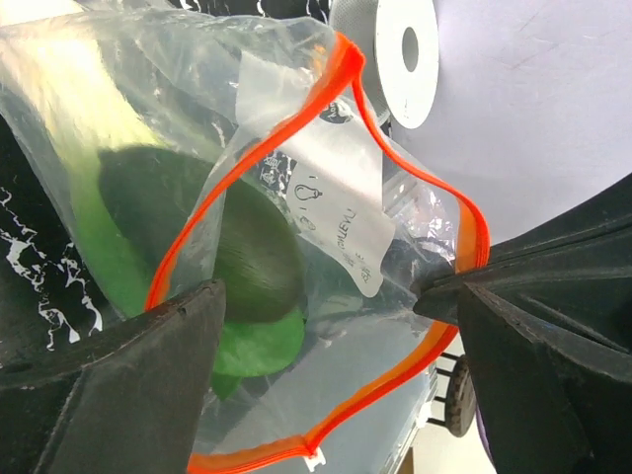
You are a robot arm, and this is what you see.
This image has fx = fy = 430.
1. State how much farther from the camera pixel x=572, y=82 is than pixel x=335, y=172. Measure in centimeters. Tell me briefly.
39.4 centimetres.
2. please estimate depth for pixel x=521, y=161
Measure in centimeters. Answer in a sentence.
Pixel x=521, y=161 sits about 62.4 centimetres away.
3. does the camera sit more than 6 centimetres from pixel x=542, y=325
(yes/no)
Yes
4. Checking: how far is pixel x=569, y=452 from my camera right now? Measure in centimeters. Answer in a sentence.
That's 7.3 centimetres.
